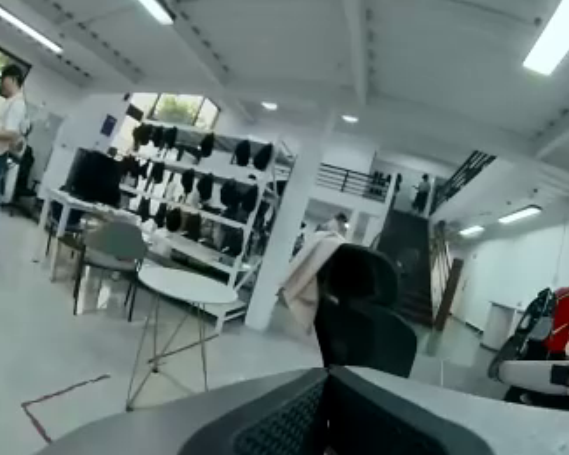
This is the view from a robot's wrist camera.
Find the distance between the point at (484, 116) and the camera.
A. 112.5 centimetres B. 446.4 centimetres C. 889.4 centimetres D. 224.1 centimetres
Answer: D
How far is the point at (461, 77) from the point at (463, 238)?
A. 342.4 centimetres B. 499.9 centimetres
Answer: A
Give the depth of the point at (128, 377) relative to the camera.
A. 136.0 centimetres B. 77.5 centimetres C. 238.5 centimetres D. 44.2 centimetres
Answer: A
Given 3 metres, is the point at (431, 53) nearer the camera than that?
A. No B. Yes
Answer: B
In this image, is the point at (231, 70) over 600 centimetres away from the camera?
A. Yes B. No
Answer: B
